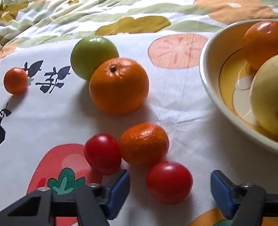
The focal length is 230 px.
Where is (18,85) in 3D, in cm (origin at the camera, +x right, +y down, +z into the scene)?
(-16.7, -3.9, 28.1)

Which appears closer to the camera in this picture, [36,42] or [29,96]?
[29,96]

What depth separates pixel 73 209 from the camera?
0.285ft

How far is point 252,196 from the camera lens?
0.261 ft

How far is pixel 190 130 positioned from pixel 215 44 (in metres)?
0.097

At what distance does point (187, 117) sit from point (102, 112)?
8.6 centimetres

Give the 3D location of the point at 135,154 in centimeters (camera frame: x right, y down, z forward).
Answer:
(-0.3, 3.1, 16.9)

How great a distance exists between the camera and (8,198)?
19.2 cm

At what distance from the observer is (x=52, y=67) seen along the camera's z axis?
315 mm

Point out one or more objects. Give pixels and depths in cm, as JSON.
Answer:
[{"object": "mandarin", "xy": [144, 143], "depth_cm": 16.8}]

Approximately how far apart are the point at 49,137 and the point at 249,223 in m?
0.215

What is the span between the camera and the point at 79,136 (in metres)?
0.223

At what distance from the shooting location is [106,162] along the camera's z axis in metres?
0.177

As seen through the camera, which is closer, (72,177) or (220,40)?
(72,177)

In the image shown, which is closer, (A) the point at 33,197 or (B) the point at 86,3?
(A) the point at 33,197

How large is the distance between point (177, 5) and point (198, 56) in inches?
22.93

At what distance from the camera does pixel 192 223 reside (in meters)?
0.148

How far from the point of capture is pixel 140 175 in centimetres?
18.2
